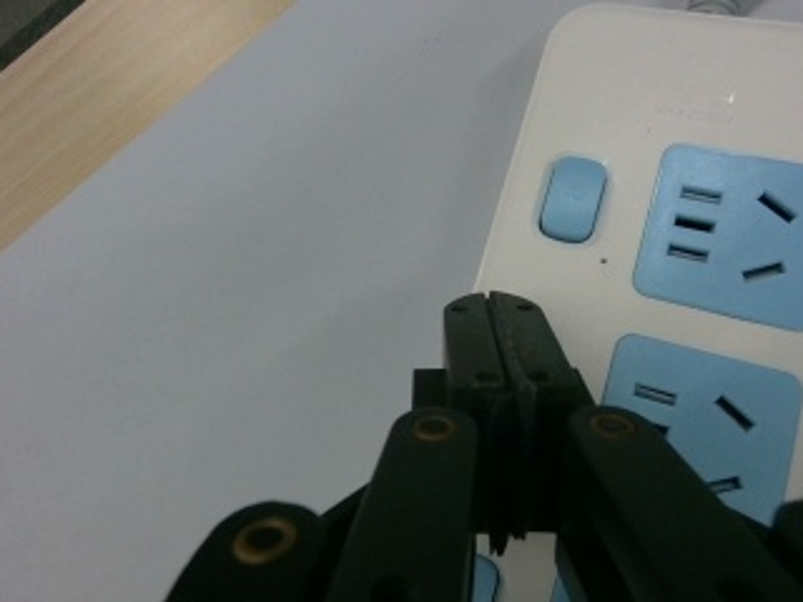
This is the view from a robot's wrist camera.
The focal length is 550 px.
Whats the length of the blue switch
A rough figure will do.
2 cm
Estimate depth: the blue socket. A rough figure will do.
11 cm
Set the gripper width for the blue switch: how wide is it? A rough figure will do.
1 cm
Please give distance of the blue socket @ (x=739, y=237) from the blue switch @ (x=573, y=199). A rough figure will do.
3 cm
